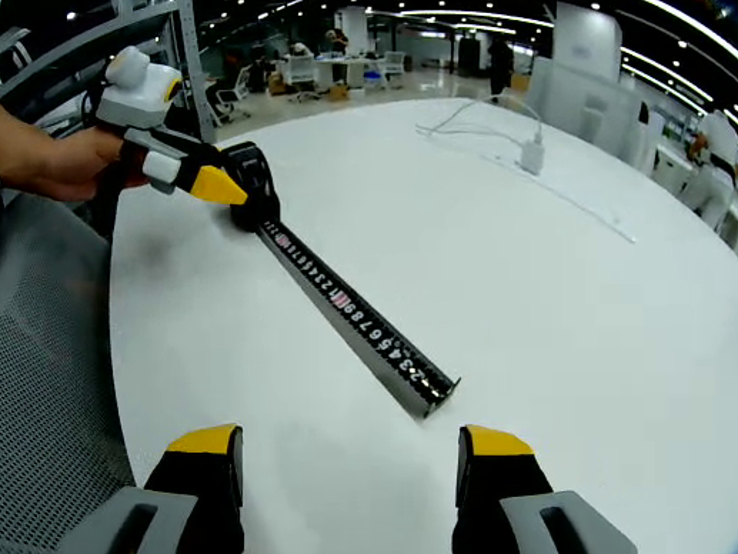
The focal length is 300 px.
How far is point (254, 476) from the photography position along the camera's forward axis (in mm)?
131

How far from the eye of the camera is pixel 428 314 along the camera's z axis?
0.697ft

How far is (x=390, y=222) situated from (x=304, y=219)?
0.085 meters

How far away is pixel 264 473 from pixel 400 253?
0.644ft

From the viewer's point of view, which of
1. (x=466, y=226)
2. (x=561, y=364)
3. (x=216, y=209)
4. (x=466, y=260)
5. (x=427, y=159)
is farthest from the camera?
(x=427, y=159)

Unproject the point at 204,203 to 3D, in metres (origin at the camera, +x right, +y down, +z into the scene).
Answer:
(-0.209, -0.095, 0.340)

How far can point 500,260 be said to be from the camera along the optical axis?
25.3 cm

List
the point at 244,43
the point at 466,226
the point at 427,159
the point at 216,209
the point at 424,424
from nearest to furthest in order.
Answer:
the point at 424,424, the point at 466,226, the point at 216,209, the point at 427,159, the point at 244,43

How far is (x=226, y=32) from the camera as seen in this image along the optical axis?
3406 millimetres

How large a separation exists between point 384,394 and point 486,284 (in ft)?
0.402

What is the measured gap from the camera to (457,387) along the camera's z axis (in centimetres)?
17.2

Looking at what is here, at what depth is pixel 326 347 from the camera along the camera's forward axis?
0.194 metres

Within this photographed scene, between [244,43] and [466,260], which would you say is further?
[244,43]

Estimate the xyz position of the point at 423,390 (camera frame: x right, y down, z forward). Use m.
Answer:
(0.031, 0.064, 0.162)

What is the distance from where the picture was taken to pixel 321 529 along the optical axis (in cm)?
11.3

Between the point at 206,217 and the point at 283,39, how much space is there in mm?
5458

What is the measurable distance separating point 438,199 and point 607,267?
205 mm

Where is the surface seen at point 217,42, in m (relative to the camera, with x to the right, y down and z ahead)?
(-2.448, -3.967, 3.451)

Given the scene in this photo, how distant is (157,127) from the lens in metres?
0.219

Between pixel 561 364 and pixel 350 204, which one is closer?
pixel 561 364

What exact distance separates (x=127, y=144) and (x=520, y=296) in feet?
1.155

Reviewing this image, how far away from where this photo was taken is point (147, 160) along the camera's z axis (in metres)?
0.186

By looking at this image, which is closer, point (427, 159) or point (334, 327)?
point (334, 327)
